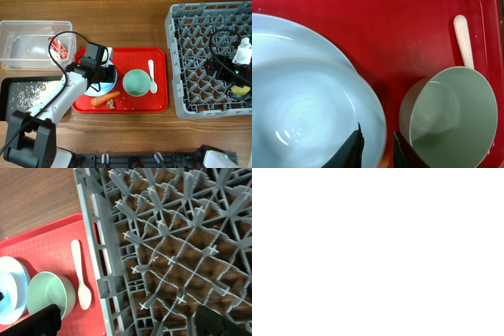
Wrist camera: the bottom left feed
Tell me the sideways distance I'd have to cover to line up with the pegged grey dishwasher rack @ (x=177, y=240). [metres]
0.092 metres right

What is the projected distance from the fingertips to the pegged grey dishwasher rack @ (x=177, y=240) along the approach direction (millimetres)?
207 millimetres

